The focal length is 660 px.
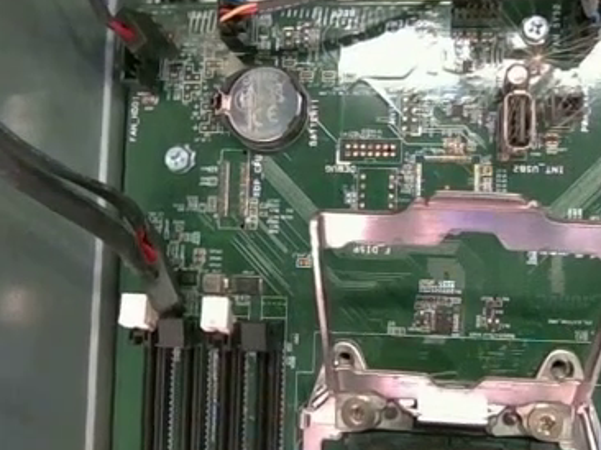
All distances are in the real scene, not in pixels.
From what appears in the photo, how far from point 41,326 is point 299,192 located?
70 millimetres

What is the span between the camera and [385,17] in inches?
6.83

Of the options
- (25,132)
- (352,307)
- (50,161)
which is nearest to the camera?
(50,161)

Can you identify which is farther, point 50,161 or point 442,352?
point 442,352

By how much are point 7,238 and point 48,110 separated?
0.03m

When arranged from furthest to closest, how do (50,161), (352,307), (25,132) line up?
(352,307), (25,132), (50,161)

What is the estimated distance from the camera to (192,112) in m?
0.18

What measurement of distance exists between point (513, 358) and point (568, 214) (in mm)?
40

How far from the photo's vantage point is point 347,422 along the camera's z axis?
6.46 inches

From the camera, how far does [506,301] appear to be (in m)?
0.16

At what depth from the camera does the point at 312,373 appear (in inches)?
6.77

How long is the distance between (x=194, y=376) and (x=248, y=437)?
0.83 inches

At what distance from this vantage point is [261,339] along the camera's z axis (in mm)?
156

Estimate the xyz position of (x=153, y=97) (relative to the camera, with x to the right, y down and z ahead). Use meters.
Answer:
(-0.040, -0.035, 0.185)

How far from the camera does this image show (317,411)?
0.556ft

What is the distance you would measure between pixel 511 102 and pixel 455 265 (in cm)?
4.3

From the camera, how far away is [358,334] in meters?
0.17

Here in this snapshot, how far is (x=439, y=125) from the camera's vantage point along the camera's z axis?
0.17 meters

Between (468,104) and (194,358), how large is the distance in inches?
3.85

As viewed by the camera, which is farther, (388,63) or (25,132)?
(388,63)

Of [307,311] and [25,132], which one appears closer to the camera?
[25,132]

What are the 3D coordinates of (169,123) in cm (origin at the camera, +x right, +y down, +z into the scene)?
(-3.5, -2.8, 18.3)

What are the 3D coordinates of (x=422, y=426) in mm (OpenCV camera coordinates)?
(30, 50, 160)
